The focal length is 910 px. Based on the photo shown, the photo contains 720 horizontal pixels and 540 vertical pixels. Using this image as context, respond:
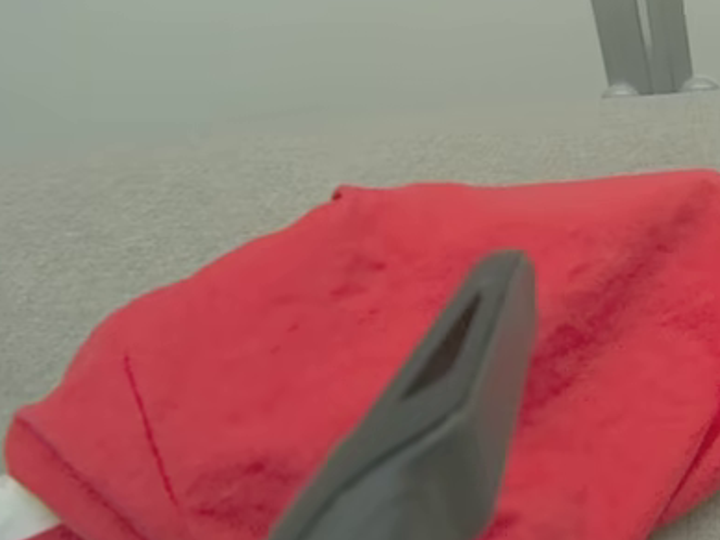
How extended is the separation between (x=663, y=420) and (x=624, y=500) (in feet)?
0.080

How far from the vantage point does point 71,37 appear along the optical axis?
3.232 feet

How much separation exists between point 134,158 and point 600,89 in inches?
15.72

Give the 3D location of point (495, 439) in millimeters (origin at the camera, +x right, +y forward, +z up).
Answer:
(13, 92, -17)

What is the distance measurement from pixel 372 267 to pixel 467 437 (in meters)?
0.160

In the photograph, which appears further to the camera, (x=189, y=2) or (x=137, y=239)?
(x=189, y=2)

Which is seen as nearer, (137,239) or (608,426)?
(608,426)

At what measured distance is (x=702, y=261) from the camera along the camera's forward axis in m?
0.256

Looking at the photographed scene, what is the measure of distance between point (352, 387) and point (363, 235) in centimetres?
4.3

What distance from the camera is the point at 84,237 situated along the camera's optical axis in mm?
494

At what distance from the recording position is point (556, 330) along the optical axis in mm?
244

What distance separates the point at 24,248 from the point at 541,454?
33.8 centimetres

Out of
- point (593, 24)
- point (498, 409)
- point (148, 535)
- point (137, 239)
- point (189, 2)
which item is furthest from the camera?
point (189, 2)

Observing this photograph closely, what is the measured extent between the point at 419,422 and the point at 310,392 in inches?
5.53

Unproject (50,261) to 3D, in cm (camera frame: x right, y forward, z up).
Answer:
(-13.3, 48.2, 0.5)

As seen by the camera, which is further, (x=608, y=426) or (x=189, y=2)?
(x=189, y=2)

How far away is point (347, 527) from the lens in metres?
0.077

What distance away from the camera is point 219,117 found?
97.1cm

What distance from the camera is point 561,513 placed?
8.51 inches

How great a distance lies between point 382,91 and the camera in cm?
87.8

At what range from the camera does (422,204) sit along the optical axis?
0.265 meters

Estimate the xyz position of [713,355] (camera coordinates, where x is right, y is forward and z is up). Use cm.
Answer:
(9.5, 24.3, -2.6)

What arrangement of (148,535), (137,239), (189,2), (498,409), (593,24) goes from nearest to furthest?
(498,409) < (148,535) < (137,239) < (593,24) < (189,2)
